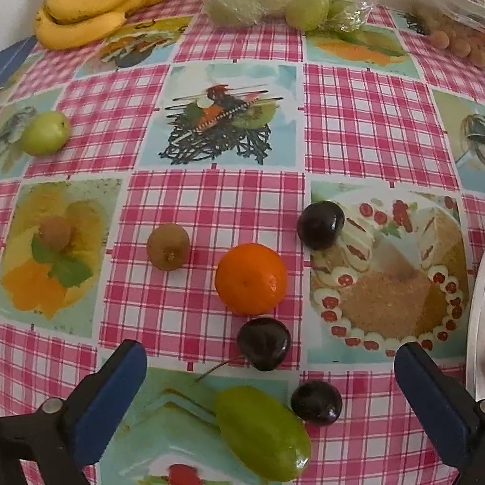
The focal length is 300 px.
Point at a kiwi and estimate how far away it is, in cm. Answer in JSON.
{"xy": [169, 239], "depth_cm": 15.5}
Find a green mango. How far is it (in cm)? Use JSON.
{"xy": [261, 431], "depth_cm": 11.9}
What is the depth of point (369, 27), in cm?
26.5
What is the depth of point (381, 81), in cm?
22.5
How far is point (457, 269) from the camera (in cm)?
17.4
